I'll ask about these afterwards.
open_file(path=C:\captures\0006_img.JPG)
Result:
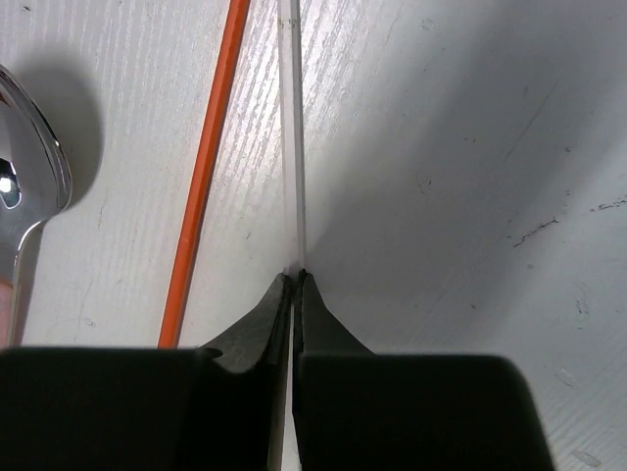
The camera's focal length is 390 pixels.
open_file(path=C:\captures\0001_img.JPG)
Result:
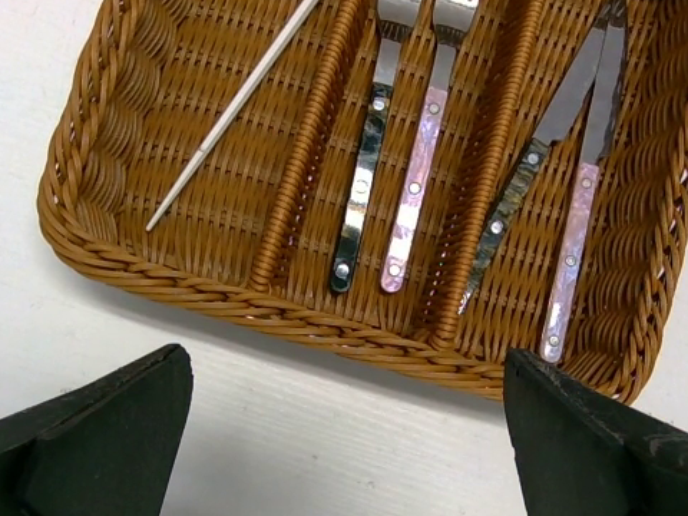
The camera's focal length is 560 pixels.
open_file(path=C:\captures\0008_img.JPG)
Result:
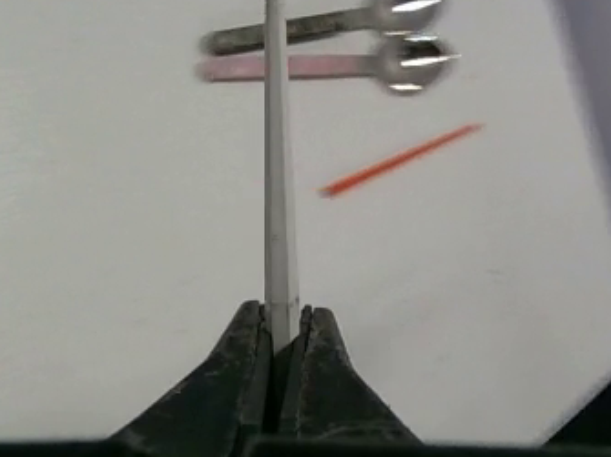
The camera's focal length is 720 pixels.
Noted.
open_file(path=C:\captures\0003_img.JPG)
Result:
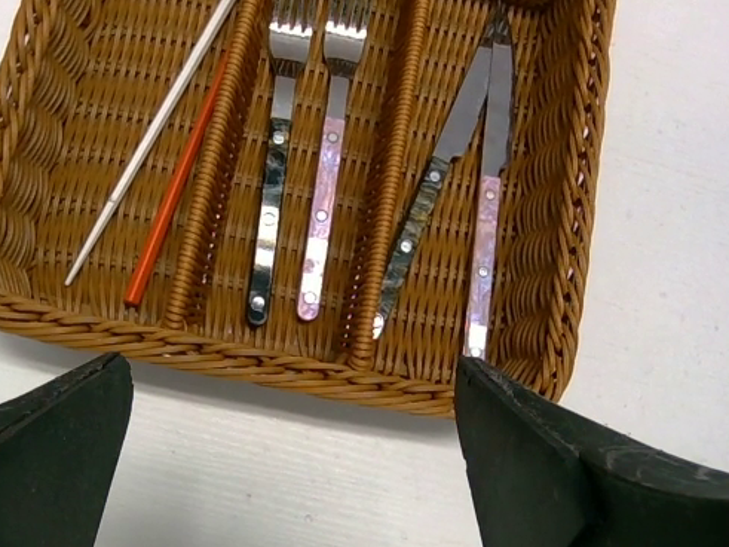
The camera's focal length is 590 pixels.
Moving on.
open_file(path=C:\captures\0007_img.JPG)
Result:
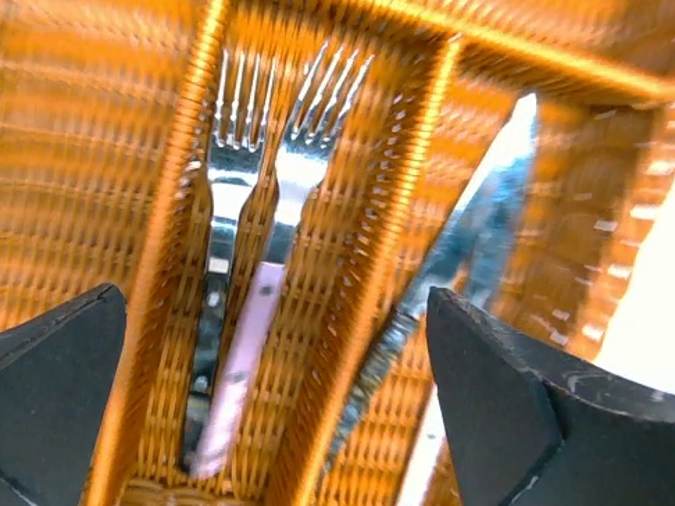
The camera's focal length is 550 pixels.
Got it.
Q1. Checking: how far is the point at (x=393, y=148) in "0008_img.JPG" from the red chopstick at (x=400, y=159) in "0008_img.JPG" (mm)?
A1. About 10 millimetres.

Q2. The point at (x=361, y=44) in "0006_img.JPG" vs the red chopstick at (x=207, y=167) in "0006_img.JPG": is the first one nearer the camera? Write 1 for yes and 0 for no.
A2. 1

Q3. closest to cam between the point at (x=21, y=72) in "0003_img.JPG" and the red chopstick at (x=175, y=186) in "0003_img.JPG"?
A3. It looks like the point at (x=21, y=72) in "0003_img.JPG" is nearer.

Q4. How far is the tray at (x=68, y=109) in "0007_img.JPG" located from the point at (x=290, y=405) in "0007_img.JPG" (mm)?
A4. Roughly 180 millimetres in a straight line.

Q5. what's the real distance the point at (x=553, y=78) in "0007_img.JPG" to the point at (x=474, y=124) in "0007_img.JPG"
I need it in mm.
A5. ~44 millimetres

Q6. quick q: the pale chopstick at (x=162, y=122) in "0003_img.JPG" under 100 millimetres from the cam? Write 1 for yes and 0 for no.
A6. 0

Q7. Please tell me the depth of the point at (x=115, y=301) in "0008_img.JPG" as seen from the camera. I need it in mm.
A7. Approximately 343 millimetres.

